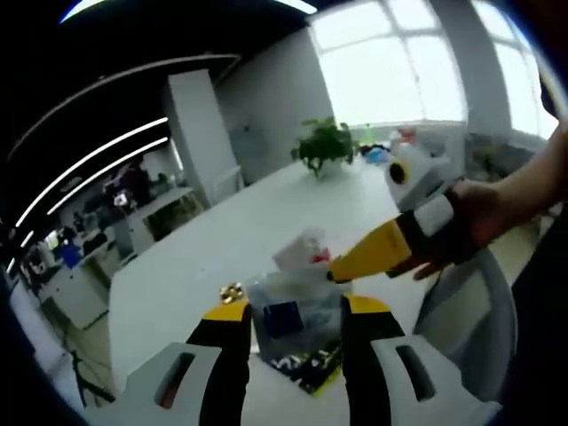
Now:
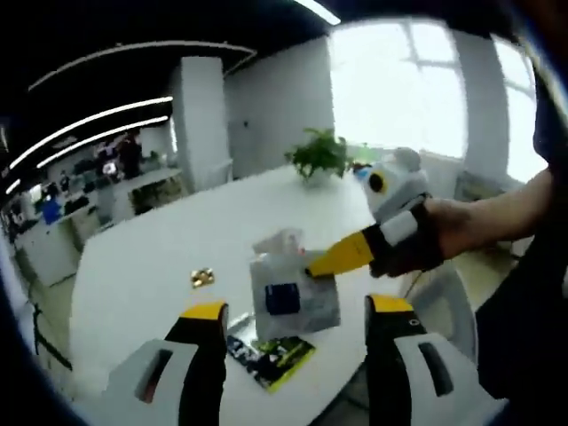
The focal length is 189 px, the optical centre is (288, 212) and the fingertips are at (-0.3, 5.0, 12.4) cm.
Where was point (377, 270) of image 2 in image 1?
[403, 266]
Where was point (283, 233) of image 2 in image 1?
[303, 238]
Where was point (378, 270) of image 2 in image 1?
[404, 266]
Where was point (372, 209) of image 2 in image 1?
[395, 200]
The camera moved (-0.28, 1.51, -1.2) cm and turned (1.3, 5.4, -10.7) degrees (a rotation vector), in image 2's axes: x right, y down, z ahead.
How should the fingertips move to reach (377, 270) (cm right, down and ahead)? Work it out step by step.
In image 1: (403, 266)
Lens distortion: too large to triangulate
Depth by eye ≈ 15.7 cm
Right of the camera ≈ 8.4 cm
Down from the camera ≈ 5.4 cm
Offset = (right, down, depth) - fingertips = (8.4, 5.4, 15.7) - (-0.3, 5.0, 12.4) = (8.7, 0.4, 3.3) cm
Between the fingers? no
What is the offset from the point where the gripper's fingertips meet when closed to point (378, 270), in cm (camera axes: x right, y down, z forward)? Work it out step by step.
In image 1: (404, 266)
Lens distortion: too large to triangulate
Depth by eye ≈ 15.7 cm
Right of the camera ≈ 8.5 cm
Down from the camera ≈ 5.4 cm
Offset = (right, down, depth) - fingertips = (8.5, 5.4, 15.7) - (-0.3, 5.0, 12.4) = (8.8, 0.4, 3.3) cm
Between the fingers? no
